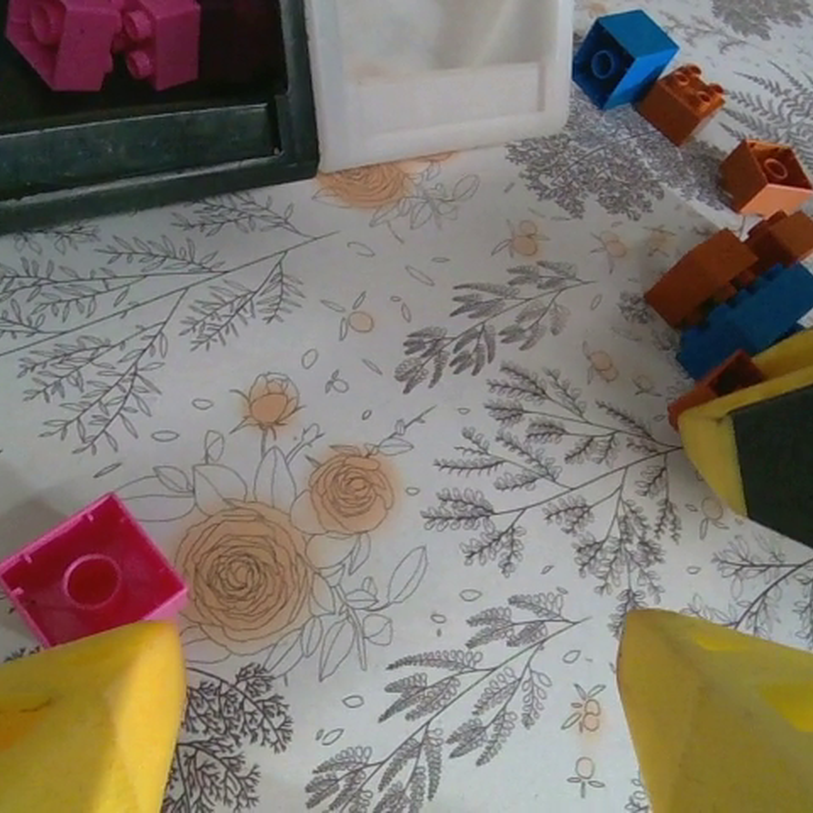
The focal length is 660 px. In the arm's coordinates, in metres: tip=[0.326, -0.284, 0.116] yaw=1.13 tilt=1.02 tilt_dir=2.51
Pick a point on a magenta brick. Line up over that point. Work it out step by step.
Magenta brick: pixel (88, 581)
Where the gripper would land: (293, 721)
Error right in the image ≈ -0.054 m
Error up in the image ≈ 0.026 m
Image right, in the arm's axes = (cos(yaw), sin(yaw)) = (cos(1.13), sin(1.13)) = (0.427, 0.904)
Image up, in the arm's axes = (-sin(yaw), cos(yaw)) = (-0.904, 0.427)
Move = error right * image right + error up * image up = -0.054 * (0.427, 0.904) + 0.026 * (-0.904, 0.427) = (-0.047, -0.038) m
New position = tip + move = (0.326, -0.284) + (-0.047, -0.038) = (0.279, -0.322) m
Length of the move = sqrt((-0.047)^2 + (-0.038)^2) = 0.060 m
Lined up before the move (within 0.02 m)? 0.060 >= 0.02, so no
